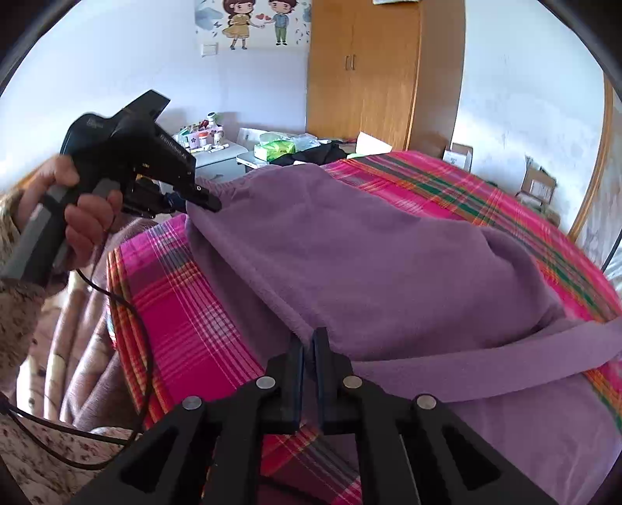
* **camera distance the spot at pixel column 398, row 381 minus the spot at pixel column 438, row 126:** -35.0 inches
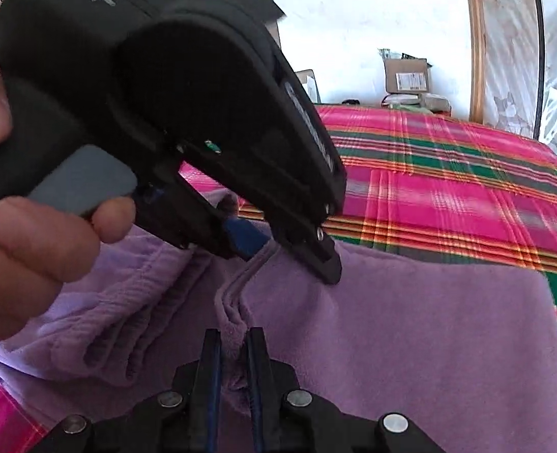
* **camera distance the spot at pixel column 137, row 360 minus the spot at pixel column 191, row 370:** 1.9 inches
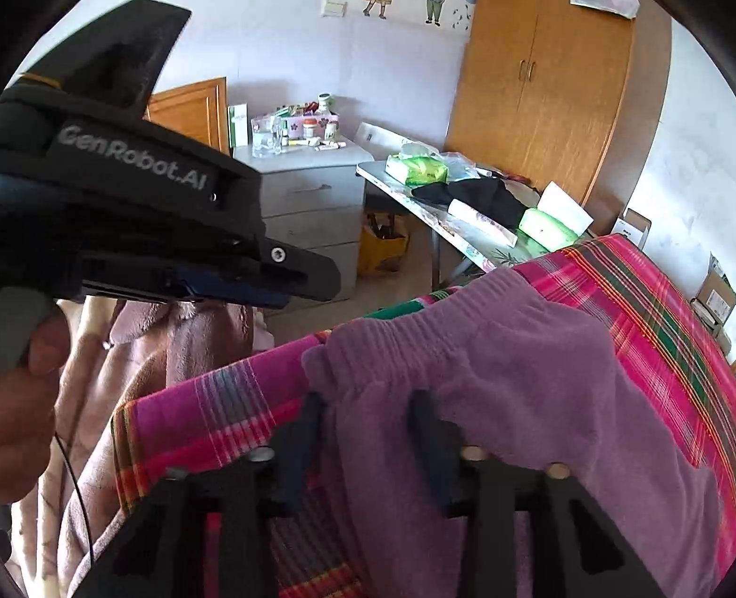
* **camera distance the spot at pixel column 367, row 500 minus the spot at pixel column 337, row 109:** -38.0 inches
